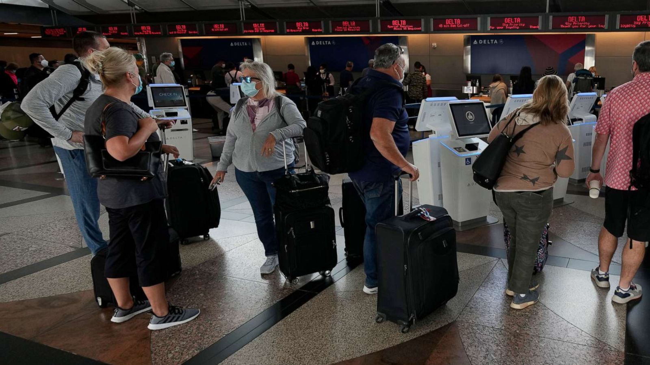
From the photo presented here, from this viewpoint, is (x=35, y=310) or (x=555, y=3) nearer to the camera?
(x=35, y=310)

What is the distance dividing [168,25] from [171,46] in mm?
3586

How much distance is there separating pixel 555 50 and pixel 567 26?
252 centimetres

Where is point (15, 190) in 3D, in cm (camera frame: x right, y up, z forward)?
(-421, -10, 675)

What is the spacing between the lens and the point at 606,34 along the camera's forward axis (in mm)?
11594

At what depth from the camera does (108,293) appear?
10.5ft

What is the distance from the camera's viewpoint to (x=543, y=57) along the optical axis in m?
12.5

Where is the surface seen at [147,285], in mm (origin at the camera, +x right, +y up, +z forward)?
(-1013, -590, 2828)

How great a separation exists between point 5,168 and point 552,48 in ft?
39.8

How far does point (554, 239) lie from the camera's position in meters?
4.14

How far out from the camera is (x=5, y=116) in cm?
400

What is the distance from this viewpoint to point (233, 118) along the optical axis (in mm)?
3533

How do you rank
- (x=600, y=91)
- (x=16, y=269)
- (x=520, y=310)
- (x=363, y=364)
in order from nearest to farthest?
(x=363, y=364)
(x=520, y=310)
(x=16, y=269)
(x=600, y=91)

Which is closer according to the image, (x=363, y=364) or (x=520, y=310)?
(x=363, y=364)

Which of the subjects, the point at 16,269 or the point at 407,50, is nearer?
the point at 16,269

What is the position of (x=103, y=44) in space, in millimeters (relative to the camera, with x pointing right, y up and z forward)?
(-1529, 959, 3422)

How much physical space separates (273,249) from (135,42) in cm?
2107

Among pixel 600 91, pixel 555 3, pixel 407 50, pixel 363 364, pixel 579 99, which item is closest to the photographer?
pixel 363 364

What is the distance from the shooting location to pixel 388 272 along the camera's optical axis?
2.79 m

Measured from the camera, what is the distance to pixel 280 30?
12.5 m

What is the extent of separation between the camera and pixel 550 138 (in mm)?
2709

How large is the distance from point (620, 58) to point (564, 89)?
35.0 ft

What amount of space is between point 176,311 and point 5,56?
19235 mm
